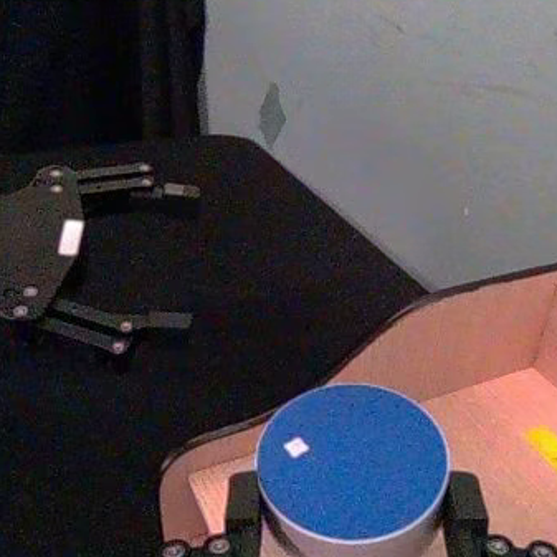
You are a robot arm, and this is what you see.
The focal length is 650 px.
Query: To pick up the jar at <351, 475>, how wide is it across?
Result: 4.7 cm
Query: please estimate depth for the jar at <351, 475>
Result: 15.1 cm
